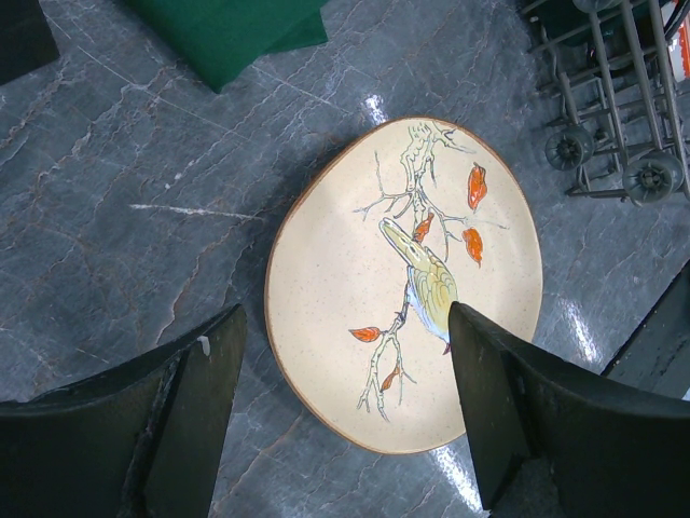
(1) Euclidean distance, fingertips → the green cloth near (x=219, y=35)? A rough figure will do.
Solution: 0.15 meters
(2) How much farther forward along the gripper's pointing direction is the speckled cream plate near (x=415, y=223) than the fingertips? A rough figure will do.
Solution: 0.11 meters
(3) Q: lateral offset of the speckled cream plate from the end effector's fingertips. A rough figure will do.
Solution: Right 0.04 meters
(4) Align with the dish rack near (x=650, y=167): left or right?
Solution: Right
(5) How far must I push the gripper forward so the fingertips line up with the dish rack? A rough figure will do.
Solution: 0.13 meters
